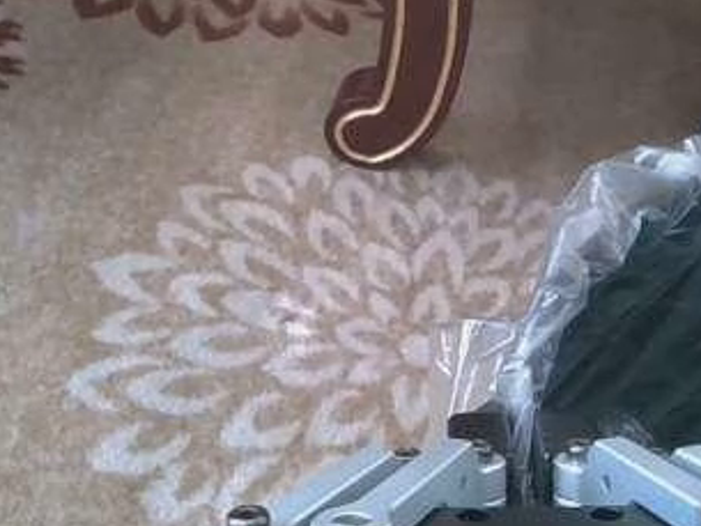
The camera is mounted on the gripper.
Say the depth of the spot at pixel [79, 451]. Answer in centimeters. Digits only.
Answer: 54.6
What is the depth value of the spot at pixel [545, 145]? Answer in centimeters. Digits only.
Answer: 86.0
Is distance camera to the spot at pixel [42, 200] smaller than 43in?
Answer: Yes.
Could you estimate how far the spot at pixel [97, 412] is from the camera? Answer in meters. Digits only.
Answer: 0.566
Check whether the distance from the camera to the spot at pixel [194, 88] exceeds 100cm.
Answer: No.
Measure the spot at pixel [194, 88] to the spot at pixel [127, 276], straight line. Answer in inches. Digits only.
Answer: 8.9
